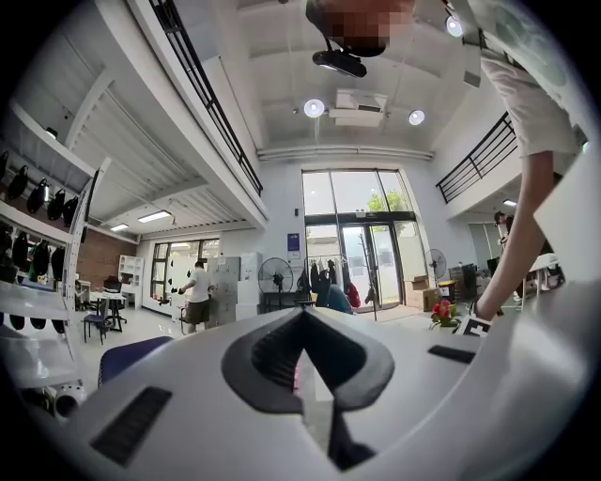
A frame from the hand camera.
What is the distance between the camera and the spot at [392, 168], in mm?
~4051 millimetres
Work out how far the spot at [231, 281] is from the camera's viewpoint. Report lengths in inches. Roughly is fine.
~113 inches
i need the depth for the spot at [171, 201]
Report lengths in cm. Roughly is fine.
~228 centimetres
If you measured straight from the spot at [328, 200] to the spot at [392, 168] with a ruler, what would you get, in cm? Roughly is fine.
~269 centimetres
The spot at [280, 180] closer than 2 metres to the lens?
no
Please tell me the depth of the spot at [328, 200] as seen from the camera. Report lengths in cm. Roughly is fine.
~393 centimetres
